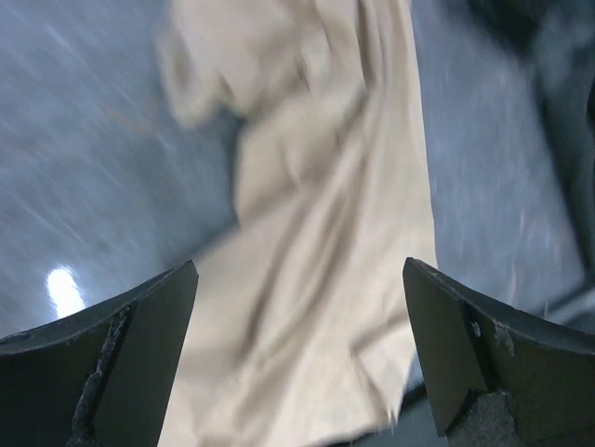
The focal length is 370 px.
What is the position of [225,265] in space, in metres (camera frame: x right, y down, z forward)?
(-0.061, 0.033, 0.291)

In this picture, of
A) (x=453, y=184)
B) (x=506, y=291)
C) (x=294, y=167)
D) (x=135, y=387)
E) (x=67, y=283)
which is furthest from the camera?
(x=506, y=291)

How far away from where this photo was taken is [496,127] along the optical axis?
0.41 meters

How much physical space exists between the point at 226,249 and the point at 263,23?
0.19 m

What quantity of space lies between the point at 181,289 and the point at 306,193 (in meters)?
0.20

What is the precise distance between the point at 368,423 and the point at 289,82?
318mm

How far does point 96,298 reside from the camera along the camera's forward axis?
0.836 feet

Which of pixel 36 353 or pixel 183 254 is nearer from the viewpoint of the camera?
pixel 36 353

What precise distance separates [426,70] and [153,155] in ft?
0.93

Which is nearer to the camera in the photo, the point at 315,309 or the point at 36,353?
the point at 36,353

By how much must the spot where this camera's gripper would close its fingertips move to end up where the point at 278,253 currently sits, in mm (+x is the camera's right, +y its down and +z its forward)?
(-19, 6, 159)

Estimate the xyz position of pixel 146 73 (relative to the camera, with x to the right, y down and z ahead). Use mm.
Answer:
(-117, -114, 271)

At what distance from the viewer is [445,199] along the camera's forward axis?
1.252 ft

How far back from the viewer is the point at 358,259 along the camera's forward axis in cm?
33.8

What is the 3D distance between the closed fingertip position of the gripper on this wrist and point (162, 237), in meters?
0.16

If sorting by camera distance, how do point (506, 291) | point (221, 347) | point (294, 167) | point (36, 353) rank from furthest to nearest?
point (506, 291), point (294, 167), point (221, 347), point (36, 353)

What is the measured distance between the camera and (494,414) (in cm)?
8.0

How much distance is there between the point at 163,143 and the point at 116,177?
0.136ft

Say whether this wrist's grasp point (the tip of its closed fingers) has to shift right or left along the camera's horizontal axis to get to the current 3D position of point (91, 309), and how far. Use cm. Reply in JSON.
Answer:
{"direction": "left", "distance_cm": 5.4}

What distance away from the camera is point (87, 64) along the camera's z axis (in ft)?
0.84

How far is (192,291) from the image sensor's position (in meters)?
0.15

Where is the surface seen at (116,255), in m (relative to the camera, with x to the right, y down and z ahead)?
(-0.133, 0.022, 0.260)

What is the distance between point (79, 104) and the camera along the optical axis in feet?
0.83

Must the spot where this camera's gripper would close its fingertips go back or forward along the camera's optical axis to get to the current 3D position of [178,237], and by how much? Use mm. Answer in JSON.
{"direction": "forward", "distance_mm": 127}

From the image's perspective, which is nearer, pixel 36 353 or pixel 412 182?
pixel 36 353

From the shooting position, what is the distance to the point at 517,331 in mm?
76

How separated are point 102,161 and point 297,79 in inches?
6.76
